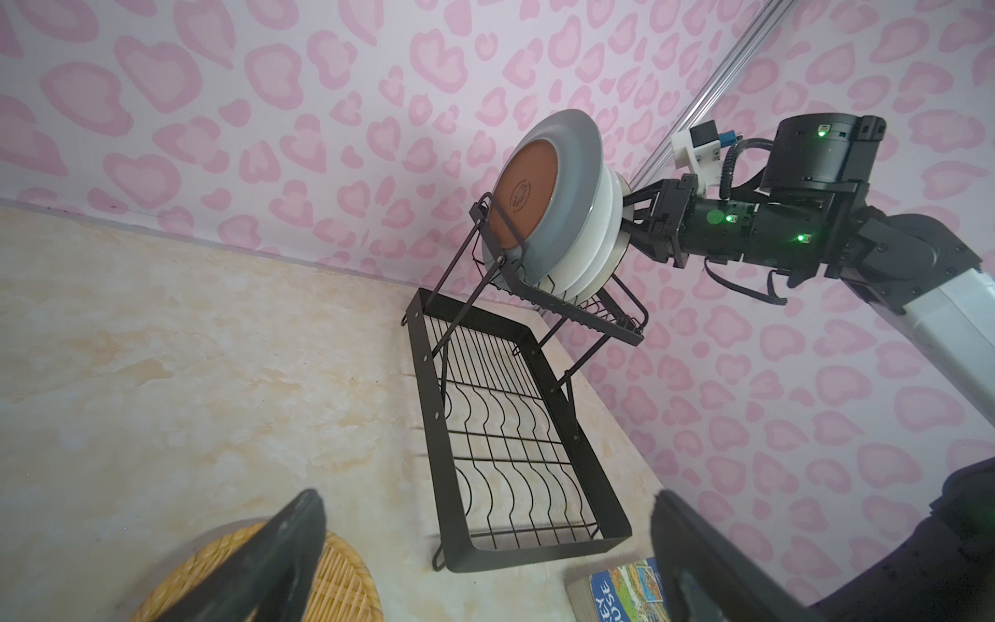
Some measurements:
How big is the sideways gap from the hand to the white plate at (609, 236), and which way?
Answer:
I need to move sideways to line up with the white plate at (609, 236), and the move is 0.152 m to the right.
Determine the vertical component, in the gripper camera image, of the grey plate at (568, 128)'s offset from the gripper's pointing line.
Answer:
Aligning the fingers with the grey plate at (568, 128), as seen in the wrist camera, takes a vertical move of 0.083 m up.
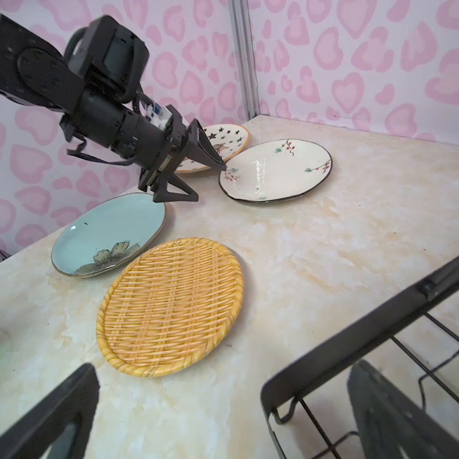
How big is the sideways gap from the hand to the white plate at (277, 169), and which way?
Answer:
I need to move sideways to line up with the white plate at (277, 169), and the move is 0.114 m to the right.
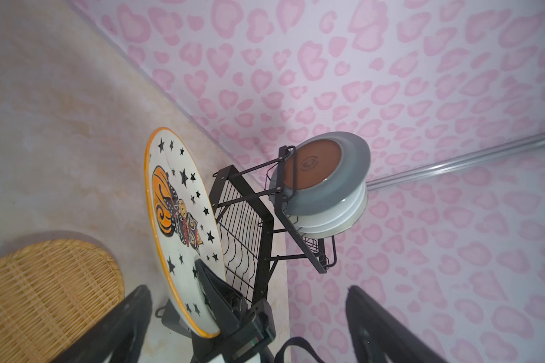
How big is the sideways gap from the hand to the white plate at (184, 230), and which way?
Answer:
I need to move sideways to line up with the white plate at (184, 230), and the move is 0.069 m to the left.
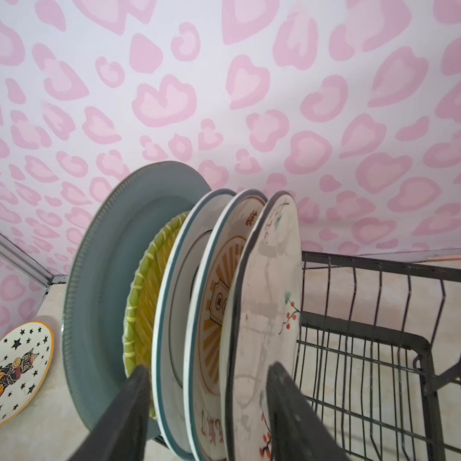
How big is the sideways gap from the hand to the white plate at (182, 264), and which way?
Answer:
I need to move sideways to line up with the white plate at (182, 264), and the move is 0.012 m to the left.
